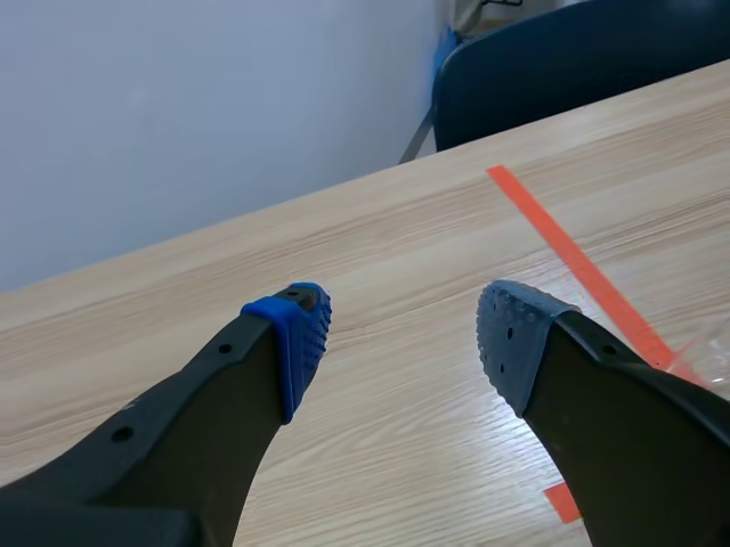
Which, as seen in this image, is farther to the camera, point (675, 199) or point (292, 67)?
point (292, 67)

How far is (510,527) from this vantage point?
0.818 feet

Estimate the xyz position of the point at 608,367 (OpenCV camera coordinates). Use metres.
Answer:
(0.048, 0.017, 0.089)

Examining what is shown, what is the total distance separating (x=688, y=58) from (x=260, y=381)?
26.35 inches

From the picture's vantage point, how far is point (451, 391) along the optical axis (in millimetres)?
314

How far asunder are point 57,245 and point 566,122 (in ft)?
2.290

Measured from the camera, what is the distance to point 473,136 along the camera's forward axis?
548mm

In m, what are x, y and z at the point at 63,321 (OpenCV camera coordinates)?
(-0.315, 0.041, 0.460)

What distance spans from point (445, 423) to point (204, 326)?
0.235m

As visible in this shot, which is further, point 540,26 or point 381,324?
point 540,26

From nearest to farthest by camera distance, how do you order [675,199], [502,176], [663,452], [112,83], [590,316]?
1. [663,452]
2. [590,316]
3. [675,199]
4. [502,176]
5. [112,83]

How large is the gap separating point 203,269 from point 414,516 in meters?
0.323

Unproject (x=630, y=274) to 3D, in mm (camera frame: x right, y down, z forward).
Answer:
(205, -7, 348)

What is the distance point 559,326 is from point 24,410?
0.456 metres

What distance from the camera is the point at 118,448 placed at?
69mm

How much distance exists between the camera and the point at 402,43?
1.548m

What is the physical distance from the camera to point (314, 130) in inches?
44.39

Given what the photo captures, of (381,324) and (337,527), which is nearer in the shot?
(337,527)

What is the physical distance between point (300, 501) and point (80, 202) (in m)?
0.590

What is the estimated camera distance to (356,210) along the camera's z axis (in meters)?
0.481

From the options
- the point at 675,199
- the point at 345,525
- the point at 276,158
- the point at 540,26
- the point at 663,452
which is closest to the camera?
the point at 663,452

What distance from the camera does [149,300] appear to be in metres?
0.452

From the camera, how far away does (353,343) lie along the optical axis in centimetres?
36.1
